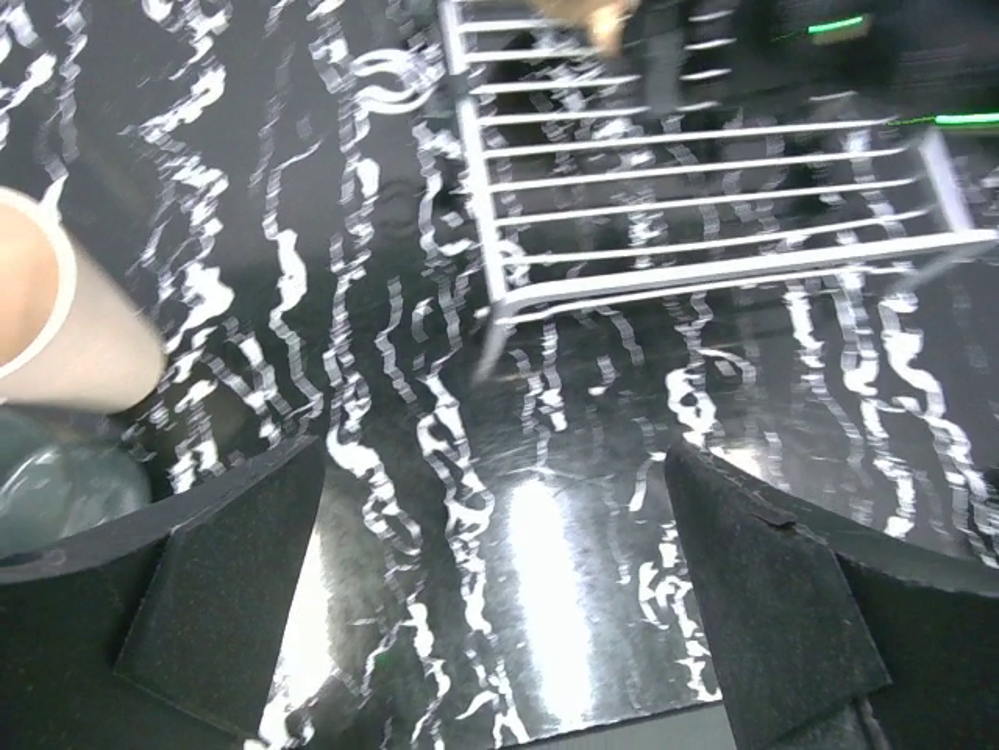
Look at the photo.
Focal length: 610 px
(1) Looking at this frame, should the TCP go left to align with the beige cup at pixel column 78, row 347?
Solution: Yes
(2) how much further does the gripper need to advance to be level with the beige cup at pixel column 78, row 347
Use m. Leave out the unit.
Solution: 0.099
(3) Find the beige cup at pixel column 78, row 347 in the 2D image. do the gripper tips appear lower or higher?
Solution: Lower
